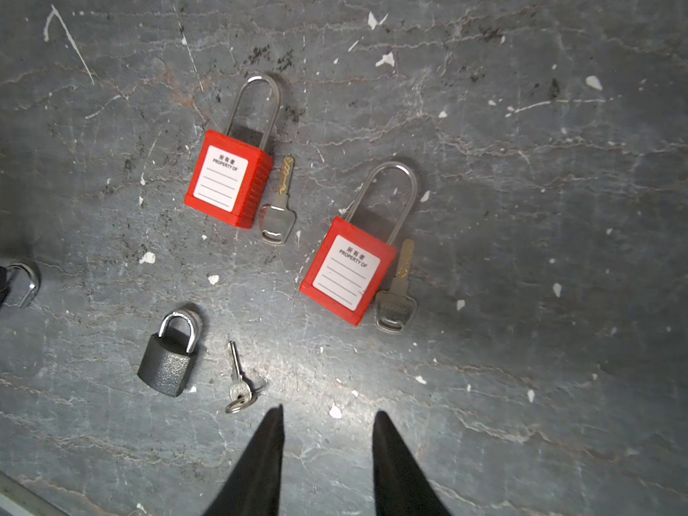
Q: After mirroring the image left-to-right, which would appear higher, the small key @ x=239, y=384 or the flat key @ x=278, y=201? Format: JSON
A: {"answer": "the flat key"}
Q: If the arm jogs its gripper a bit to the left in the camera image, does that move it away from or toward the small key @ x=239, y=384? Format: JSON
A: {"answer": "toward"}
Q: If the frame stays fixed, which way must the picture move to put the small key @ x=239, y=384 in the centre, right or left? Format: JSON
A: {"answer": "right"}
